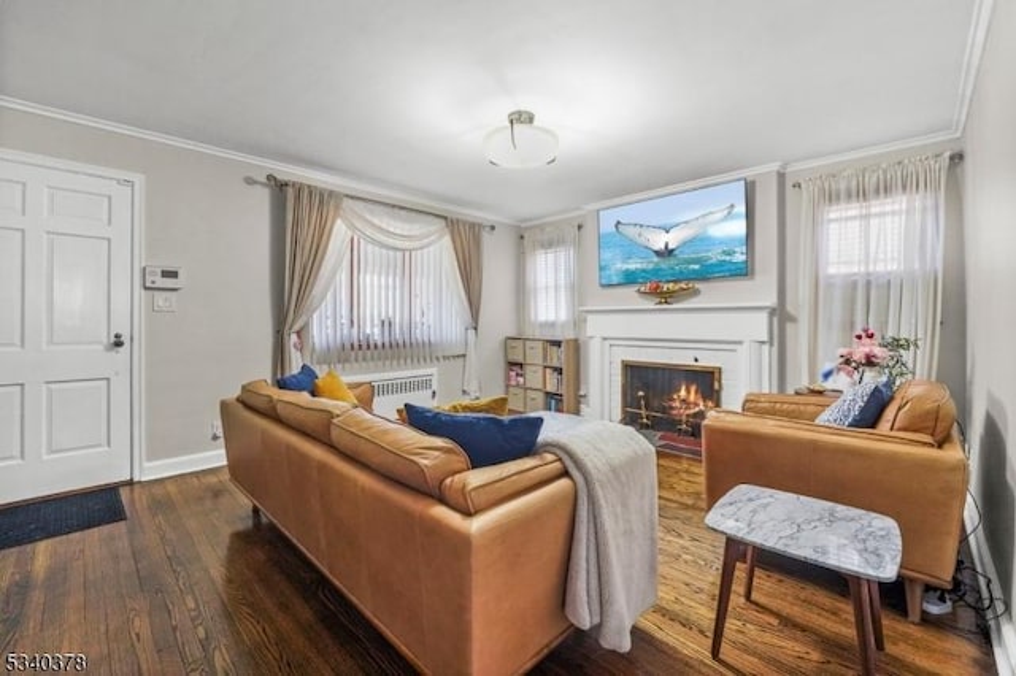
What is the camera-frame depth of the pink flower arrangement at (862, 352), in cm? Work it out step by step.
Edges: (838, 353), (888, 353)
Physical span across the view ≈ 29.8 cm
Span in pixels = 888 - 838 = 50 px
Focal length ≈ 450 px
Distance from the camera = focal length · physical span / span in pixels = 450 · 29.8 / 50 = 268.2 cm
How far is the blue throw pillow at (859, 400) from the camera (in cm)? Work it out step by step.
Edges: (815, 421), (892, 381)
Physical span across the view ≈ 39.1 cm
Span in pixels = √((892 - 815)² + (421 - 381)²) = 87 px
Distance from the camera = focal length · physical span / span in pixels = 450 · 39.1 / 87 = 202.2 cm
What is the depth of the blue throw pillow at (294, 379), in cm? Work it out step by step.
Edges: (276, 379), (317, 379)
Physical span across the view ≈ 24.7 cm
Span in pixels = 317 - 276 = 41 px
Distance from the camera = focal length · physical span / span in pixels = 450 · 24.7 / 41 = 271.1 cm
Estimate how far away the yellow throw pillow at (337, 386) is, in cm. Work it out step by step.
Edges: (314, 390), (357, 399)
Physical span across the view ≈ 26.7 cm
Span in pixels = √((357 - 314)² + (399 - 390)²) = 44 px
Distance from the camera = focal length · physical span / span in pixels = 450 · 26.7 / 44 = 273.1 cm
